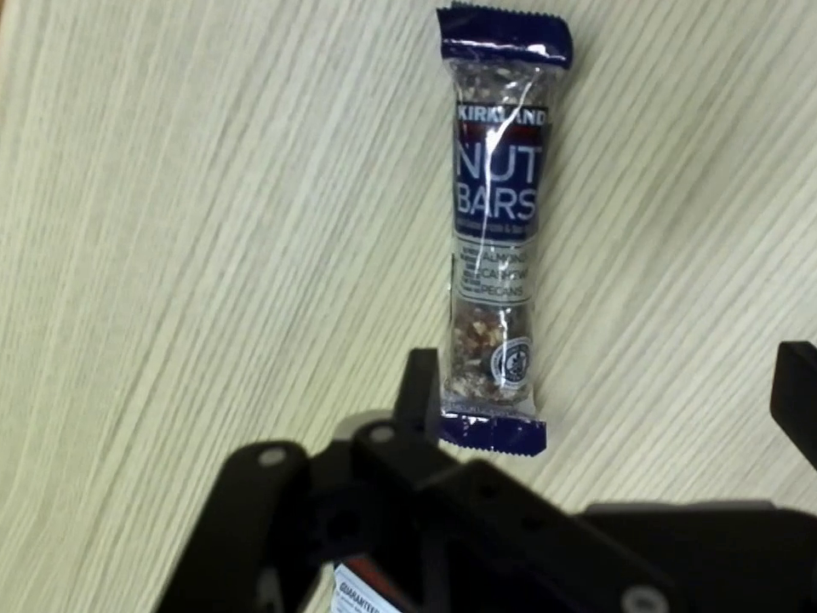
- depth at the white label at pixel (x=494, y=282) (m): 0.22
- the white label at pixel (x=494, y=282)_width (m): 0.03
